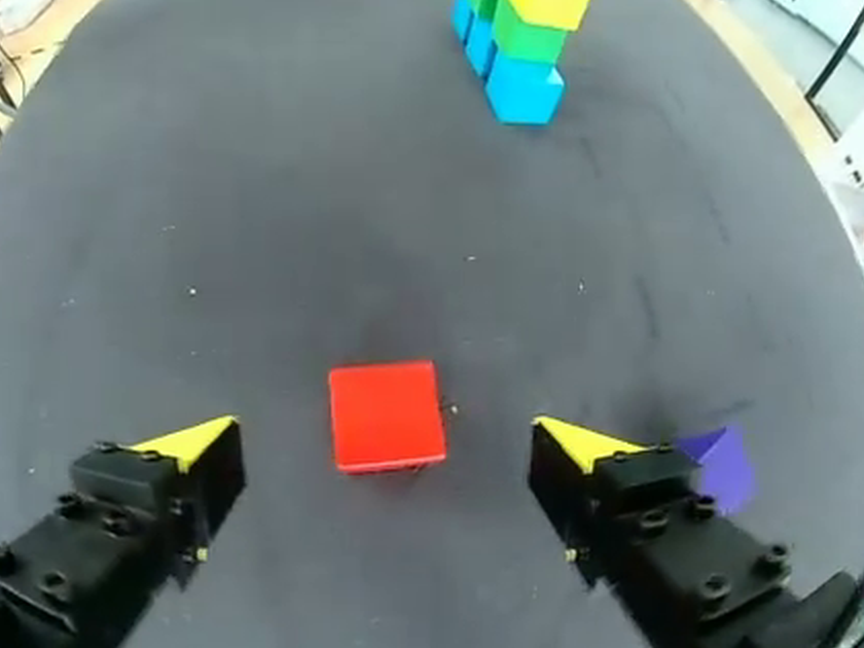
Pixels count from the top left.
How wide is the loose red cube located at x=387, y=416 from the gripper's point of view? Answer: 3.1cm
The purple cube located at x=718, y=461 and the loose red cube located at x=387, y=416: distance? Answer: 11.9cm
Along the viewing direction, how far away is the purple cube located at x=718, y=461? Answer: 11.3cm
